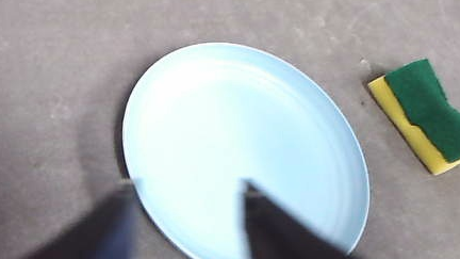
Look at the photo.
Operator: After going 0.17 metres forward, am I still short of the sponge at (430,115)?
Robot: Yes.
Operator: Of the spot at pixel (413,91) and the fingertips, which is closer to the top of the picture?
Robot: The spot at pixel (413,91).
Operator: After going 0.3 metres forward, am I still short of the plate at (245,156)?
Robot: No.
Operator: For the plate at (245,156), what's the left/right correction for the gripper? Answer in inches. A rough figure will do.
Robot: Right 2 inches.
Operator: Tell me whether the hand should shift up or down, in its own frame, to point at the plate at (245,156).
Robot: Down.
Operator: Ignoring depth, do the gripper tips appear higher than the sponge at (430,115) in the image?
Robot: No.
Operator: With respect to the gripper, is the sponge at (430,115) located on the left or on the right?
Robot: Right.
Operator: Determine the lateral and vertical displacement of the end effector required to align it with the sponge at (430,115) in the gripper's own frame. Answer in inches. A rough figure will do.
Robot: Right 9 inches, then down 4 inches.
